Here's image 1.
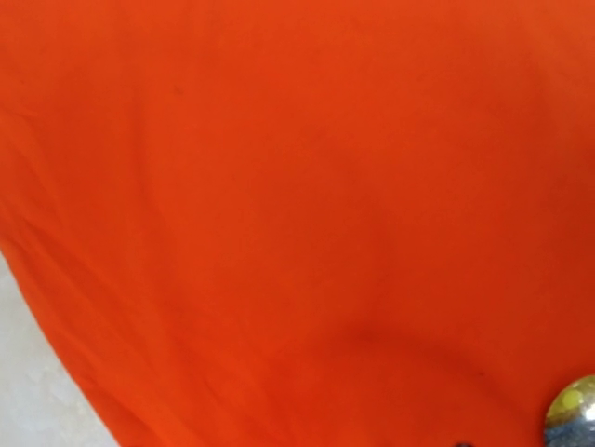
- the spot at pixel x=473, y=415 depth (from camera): 17 centimeters
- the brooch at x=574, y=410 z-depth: 16 centimeters
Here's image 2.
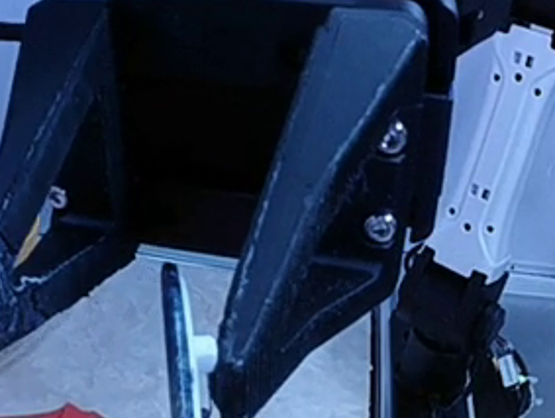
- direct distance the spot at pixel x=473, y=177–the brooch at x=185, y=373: 45 centimeters
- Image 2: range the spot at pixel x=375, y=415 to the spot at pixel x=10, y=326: 55 centimeters
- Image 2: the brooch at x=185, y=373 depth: 10 centimeters
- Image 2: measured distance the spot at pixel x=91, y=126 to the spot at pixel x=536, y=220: 73 centimeters
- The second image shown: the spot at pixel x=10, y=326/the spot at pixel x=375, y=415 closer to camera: the spot at pixel x=10, y=326
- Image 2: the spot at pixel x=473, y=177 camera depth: 51 centimeters
